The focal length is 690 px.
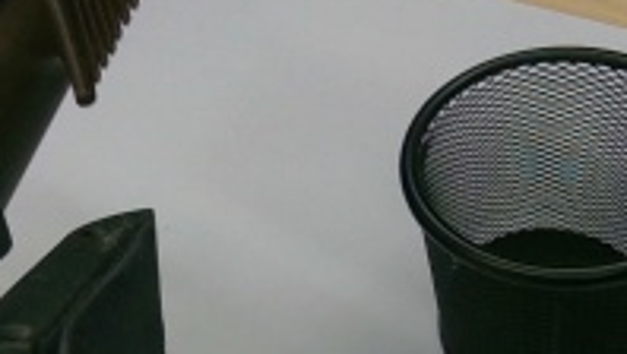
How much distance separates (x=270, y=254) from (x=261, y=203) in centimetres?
3.2

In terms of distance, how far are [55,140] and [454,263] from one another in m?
0.290

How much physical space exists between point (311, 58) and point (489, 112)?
0.191m

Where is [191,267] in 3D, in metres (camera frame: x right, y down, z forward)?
(-0.056, 0.042, 0.320)

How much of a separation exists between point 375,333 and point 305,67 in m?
0.180

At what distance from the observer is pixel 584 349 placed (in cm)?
19.6

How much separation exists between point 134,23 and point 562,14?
0.274 m

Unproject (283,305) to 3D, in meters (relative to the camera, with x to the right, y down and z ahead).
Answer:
(-0.013, 0.055, 0.295)

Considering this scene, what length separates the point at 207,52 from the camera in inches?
17.02

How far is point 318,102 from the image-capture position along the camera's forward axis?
0.378 m

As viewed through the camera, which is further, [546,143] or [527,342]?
[546,143]

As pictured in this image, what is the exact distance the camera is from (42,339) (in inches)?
2.53

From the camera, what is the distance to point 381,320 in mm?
278

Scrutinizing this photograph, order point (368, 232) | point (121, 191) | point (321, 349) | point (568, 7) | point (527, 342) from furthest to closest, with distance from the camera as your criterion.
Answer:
point (568, 7)
point (121, 191)
point (368, 232)
point (321, 349)
point (527, 342)

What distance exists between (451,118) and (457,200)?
38mm

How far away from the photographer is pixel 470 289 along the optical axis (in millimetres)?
194

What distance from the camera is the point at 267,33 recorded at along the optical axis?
0.432 metres

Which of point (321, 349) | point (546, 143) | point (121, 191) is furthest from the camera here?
point (121, 191)

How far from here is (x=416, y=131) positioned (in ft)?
0.685

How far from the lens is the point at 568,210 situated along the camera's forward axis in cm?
26.8

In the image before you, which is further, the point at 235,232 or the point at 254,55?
the point at 254,55

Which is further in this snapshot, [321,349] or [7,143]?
[321,349]

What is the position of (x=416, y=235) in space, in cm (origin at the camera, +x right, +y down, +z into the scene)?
(4.6, 2.6, 30.3)
